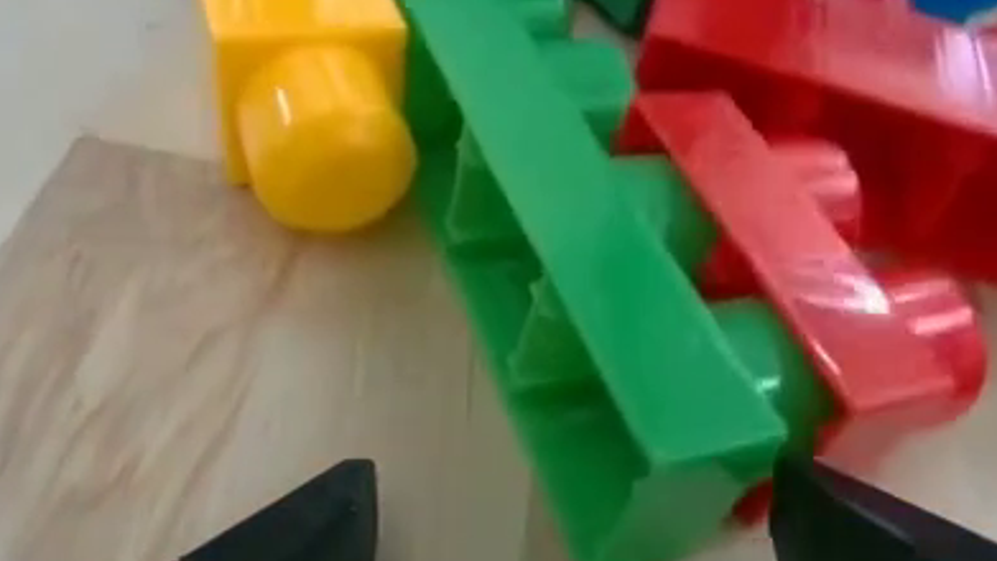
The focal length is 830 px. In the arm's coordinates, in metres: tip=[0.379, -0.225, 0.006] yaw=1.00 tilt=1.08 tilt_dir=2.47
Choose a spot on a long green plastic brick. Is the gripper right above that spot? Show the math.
Long green plastic brick: at (651, 429)
Spot straight below the gripper: (589, 496)
Error right in the image ~ 0.001 m
Error up in the image ~ -0.005 m (as if seen from straight overhead; perspective puts the point's pixel above the landing spot)
Image right, in the arm's axes = (cos(yaw), sin(yaw)) = (cos(1.00), sin(1.00)) = (0.540, 0.841)
Image up, in the arm's axes = (-sin(yaw), cos(yaw)) = (-0.841, 0.540)
Move = error right * image right + error up * image up = 0.001 * (0.540, 0.841) + (-0.005) * (-0.841, 0.540) = (0.005, -0.002) m
Target = tip + move = (0.379, -0.225) + (0.005, -0.002) = (0.384, -0.227) m
Length of the move = sqrt(0.005**2 + (-0.002)**2) = 0.005 m
Lined up (within 0.02 m)? 0.005 < 0.02, so yes
